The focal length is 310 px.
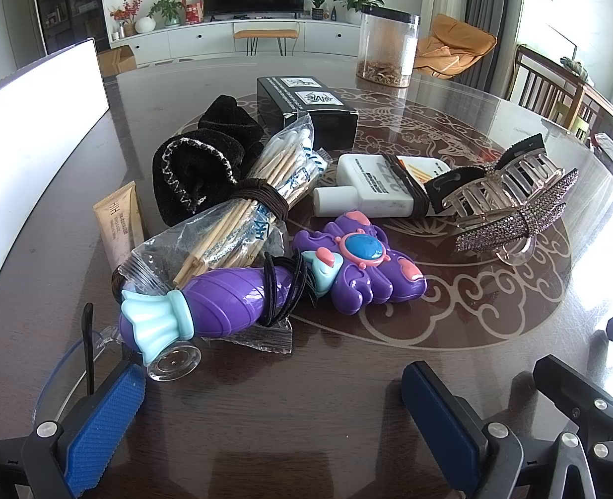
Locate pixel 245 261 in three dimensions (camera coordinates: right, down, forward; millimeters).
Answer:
(-24, 5, 121)

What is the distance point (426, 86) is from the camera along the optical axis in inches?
16.97

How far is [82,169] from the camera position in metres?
0.208

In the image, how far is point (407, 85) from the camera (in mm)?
405

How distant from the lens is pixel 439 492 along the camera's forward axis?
0.084m

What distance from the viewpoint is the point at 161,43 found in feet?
6.874

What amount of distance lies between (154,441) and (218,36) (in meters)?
2.888

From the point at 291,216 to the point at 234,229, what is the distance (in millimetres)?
57

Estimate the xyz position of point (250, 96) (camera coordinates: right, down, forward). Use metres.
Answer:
(-0.058, -0.173, 0.314)

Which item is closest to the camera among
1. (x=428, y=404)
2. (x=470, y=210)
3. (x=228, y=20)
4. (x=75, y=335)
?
(x=428, y=404)

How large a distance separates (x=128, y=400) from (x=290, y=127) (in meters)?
0.168

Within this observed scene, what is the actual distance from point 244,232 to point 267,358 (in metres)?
0.053

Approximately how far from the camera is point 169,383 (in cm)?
10.6

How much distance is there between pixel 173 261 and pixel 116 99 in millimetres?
374

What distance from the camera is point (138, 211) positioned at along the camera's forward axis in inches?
6.26

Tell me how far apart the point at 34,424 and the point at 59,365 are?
0.033 m

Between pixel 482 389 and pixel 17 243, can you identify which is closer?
pixel 482 389

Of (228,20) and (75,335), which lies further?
(228,20)

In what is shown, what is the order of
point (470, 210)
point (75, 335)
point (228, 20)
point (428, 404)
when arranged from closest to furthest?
1. point (428, 404)
2. point (75, 335)
3. point (470, 210)
4. point (228, 20)

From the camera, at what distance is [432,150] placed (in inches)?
10.22

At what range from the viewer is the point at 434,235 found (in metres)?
0.179

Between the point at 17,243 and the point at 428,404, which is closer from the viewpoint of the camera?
the point at 428,404

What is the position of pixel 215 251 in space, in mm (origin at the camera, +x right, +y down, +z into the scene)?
(-35, 0, 117)
